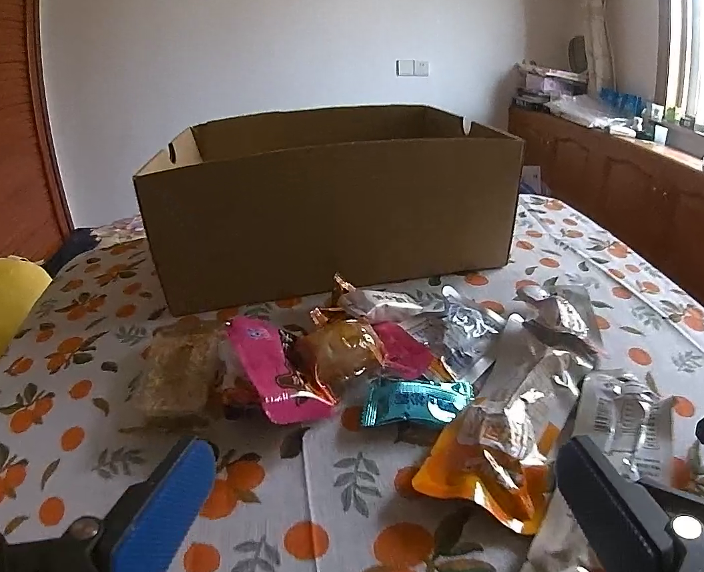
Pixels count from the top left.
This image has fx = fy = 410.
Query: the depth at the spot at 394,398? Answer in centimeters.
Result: 22.2 centimeters or so.
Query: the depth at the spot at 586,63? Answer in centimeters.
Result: Estimated at 178.6 centimeters.
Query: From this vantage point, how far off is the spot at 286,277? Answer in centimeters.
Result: Close to 33.4 centimeters.
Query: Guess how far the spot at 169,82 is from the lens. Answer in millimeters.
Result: Depth: 1721 millimeters.
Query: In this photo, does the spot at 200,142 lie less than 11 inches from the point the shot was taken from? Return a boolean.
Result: False
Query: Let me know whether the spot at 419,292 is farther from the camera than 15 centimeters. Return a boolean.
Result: True
